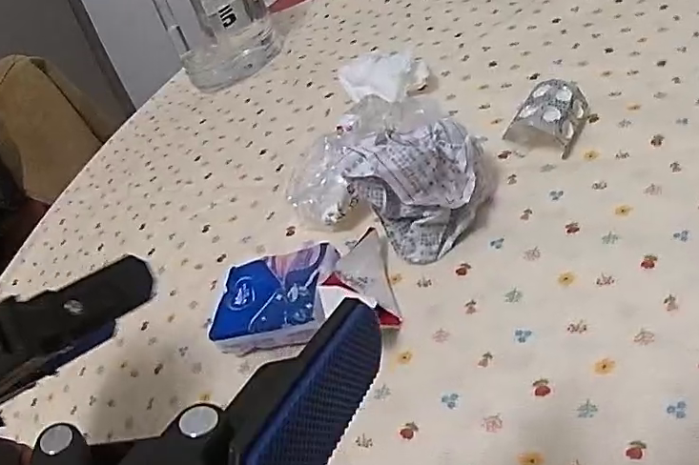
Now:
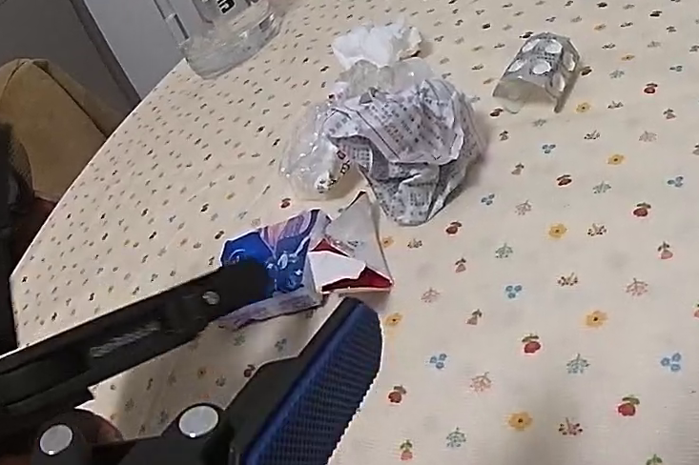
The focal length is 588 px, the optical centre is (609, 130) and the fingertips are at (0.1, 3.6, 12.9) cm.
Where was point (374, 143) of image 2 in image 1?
[389, 184]
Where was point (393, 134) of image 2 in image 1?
[409, 177]
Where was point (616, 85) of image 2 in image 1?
[623, 134]
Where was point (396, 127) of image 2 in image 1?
[412, 170]
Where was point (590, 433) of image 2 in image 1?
out of view
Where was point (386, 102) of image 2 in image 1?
[402, 144]
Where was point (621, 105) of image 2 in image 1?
[628, 155]
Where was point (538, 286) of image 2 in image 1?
[547, 331]
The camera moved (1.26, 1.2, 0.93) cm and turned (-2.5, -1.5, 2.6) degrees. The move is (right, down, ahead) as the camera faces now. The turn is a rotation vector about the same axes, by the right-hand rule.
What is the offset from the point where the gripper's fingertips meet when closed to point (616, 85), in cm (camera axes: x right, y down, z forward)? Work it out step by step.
Match in image 1: (623, 134)
Lens distortion: small
With the camera's turn undone = (623, 134) rotated by (2.5, 1.5, -2.6) degrees = (638, 107)
Parallax in x = 638 − 616 = 22 px
Pixels from centre = 638 − 609 = 29 px
Depth = (focal length × move right − pixels from centre × move ahead) ÷ parallax = (588 × 1.26 − 29 × 0.93) ÷ 22 = (740.88 − 26.97) ÷ 22 = 713.91 ÷ 22 = 32.5 cm
Right of the camera = (x − centre x) × depth ÷ focal length = (616 − 609) × 32.5 ÷ 588 = 0.4 cm
Down from the camera = (y − centre y) × depth ÷ focal length = (85 − 130) × 32.5 ÷ 588 = -2.5 cm
From the fingertips = (right, down, depth) − fingertips = (0.4, -2.5, 32.5) − (0.1, 3.6, 12.9) = (0.3, -6.1, 19.6) cm
Would the fingertips close on that exact spot? no
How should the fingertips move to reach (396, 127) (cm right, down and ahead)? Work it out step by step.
Match in image 1: (412, 170)
Lens distortion: small
With the camera's turn undone = (412, 170) rotated by (2.5, 1.5, -2.6) degrees = (431, 153)
Parallax in x = 431 − 396 = 35 px
Pixels from centre = 431 − 609 = -178 px
Depth = (focal length × move right − pixels from centre × move ahead) ÷ parallax = (588 × 1.26 − (-178) × 0.93) ÷ 35 = (740.88 − (-165.54)) ÷ 35 = 906.42 ÷ 35 = 25.9 cm
Right of the camera ≈ -9.8 cm
Down from the camera ≈ -0.2 cm
From the fingertips = (right, down, depth) − fingertips = (-9.8, -0.2, 25.9) − (0.1, 3.6, 12.9) = (-9.9, -3.8, 13.0) cm
Would the fingertips close on that exact spot? no
